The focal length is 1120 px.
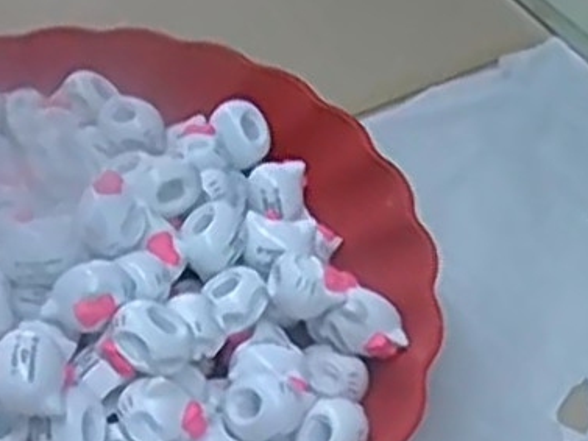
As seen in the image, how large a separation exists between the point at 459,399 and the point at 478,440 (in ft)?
0.053

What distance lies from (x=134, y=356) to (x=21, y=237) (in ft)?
0.178

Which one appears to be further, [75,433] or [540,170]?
[540,170]

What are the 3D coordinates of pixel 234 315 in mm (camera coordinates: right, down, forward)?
(-19, 31, 366)

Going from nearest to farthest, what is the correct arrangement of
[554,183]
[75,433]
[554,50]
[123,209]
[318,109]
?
1. [75,433]
2. [123,209]
3. [318,109]
4. [554,183]
5. [554,50]

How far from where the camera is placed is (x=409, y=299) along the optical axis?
0.370 metres

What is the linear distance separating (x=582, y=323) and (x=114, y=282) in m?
0.178

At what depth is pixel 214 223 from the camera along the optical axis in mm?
376

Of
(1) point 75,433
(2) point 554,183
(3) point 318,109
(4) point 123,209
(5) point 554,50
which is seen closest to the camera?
(1) point 75,433

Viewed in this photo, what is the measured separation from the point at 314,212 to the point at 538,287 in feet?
0.286

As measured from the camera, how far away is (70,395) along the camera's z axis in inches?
12.40

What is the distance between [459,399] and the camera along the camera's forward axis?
1.258 feet

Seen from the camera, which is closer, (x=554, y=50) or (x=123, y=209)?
(x=123, y=209)

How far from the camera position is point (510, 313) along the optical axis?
0.411 meters

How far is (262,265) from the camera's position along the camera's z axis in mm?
382

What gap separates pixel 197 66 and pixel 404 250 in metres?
0.113

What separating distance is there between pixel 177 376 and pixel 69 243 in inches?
2.07

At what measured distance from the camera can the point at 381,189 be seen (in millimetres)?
398

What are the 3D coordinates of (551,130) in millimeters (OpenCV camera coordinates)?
(106, -37, 479)

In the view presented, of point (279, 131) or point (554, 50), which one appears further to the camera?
point (554, 50)

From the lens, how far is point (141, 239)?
0.352m

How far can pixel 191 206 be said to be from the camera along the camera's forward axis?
0.382 metres

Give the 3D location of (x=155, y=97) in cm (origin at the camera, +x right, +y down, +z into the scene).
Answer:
(-5.4, -4.8, 43.7)
